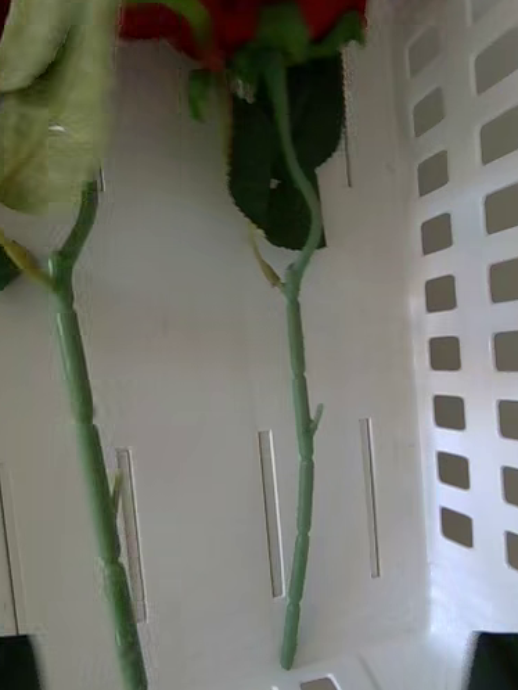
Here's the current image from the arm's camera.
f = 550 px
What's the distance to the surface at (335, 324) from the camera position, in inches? about 9.5 inches
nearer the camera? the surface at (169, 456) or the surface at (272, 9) the surface at (272, 9)
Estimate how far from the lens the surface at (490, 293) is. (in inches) about 8.1 inches
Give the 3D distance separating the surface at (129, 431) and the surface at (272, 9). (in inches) about 6.3 inches
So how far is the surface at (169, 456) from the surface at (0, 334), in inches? about 3.2 inches
